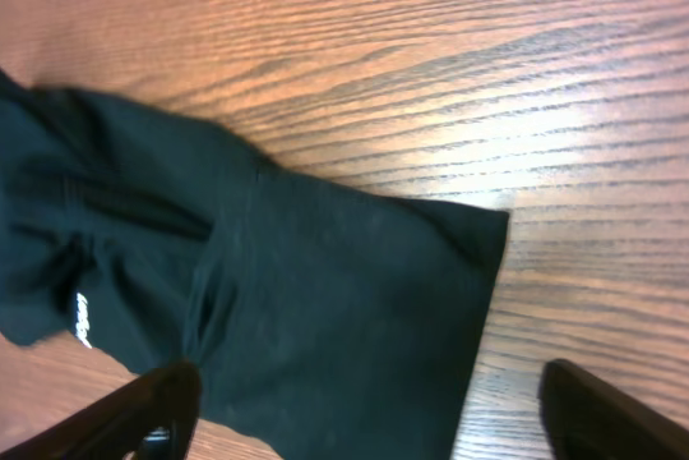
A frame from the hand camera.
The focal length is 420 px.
Question: If the gripper slid straight sideways into the small white logo at pixel 82,326, which side of the small white logo at pixel 82,326, as the camera sees it, would not take the hit, left or right?
Options: left | right
Answer: left

Question: If the two vertical halves of the frame changed places, would the part of the black fabric at pixel 152,243 be found to the left of the centre line?
Options: yes | no
Answer: no

